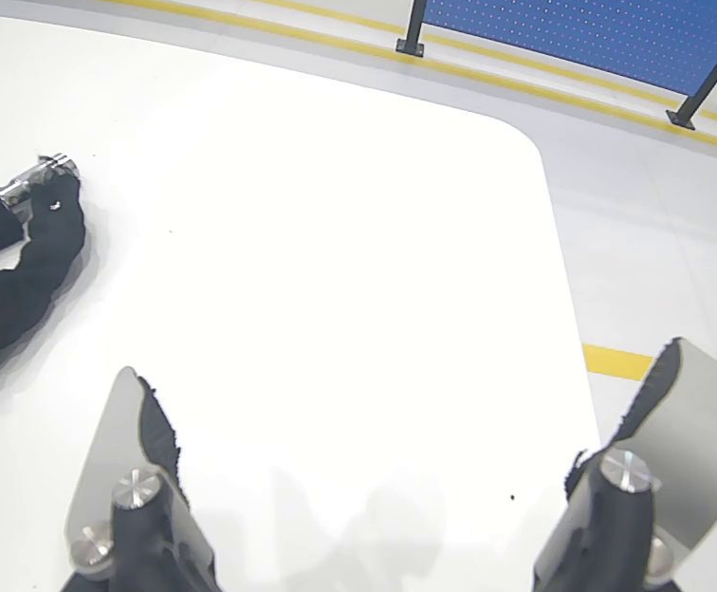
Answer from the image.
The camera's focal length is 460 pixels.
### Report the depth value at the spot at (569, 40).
~83.9 inches

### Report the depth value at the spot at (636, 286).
~56.2 inches

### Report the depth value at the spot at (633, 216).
~65.3 inches

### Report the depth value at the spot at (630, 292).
~55.4 inches

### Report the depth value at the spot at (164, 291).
~10.4 inches

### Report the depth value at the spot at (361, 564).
~7.2 inches

